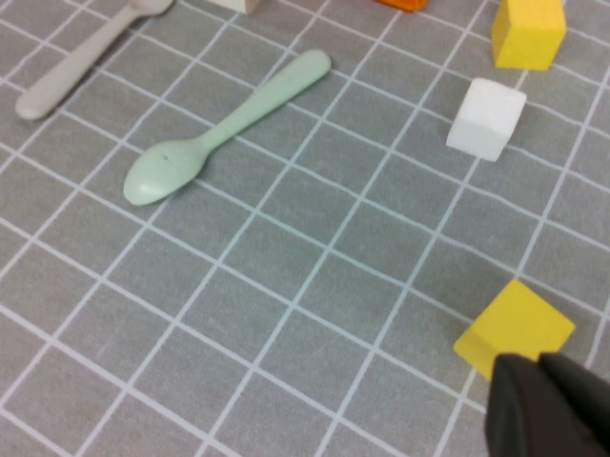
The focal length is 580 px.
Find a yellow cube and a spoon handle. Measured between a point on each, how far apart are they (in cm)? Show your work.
Yellow cube: pixel (519, 324), depth ≈ 26.5 cm
Spoon handle: pixel (312, 64), depth ≈ 36.9 cm
Difference across the image ≈ 17.7 cm
Depth difference = 36.9 - 26.5 = 10.4 cm
Straight-line distance = √(difference across the image² + depth difference²) = √(17.7² + 10.4²) = 20.5 cm
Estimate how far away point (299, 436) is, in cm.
27.5
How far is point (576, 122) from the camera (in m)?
0.362
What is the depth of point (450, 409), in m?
0.281
